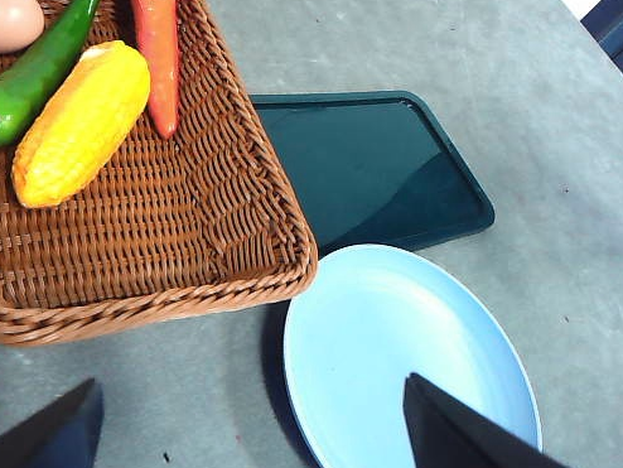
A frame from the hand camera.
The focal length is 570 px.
For someone facing the lens head-on, which arm, left or right, would have to reach across their body to touch the carrot seen at 155,29?
left

Would shifting the carrot seen at 155,29 to the left, in the camera's view, reduce its clearance from the green pepper seen at 35,67?
yes

Moving the basket seen at 126,245 away from the photo's centre by pushing: which side is the pusher on, left or right?
right

Moving the green pepper seen at 35,67 away from the photo's centre by pulling: which side is the puller on, left or right?
left

